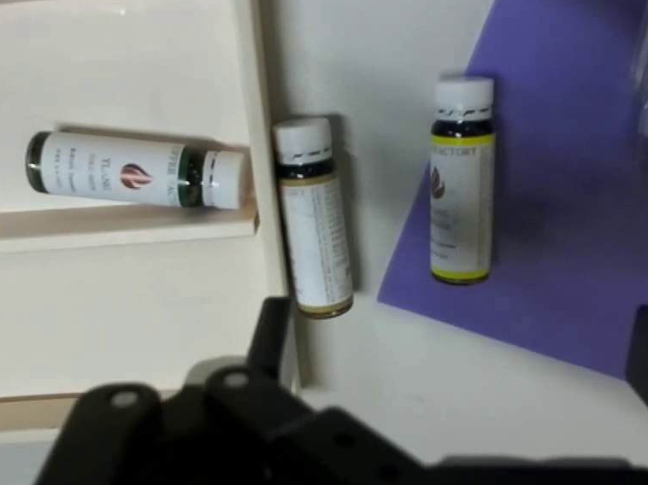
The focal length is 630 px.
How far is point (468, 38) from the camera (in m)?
0.238
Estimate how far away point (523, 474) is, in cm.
9.5
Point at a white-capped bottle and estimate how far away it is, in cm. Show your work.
Position in the image: (312, 203)
Edge pixels: (300, 120), (327, 318)
Apparent span = √((327 − 300)² + (318 − 120)²) = 200 px
Physical span ≈ 7.9 cm
Depth = focal length × physical span / apparent span = 630 × 7.9 / 200 = 24.9 cm
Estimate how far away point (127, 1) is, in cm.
22.6
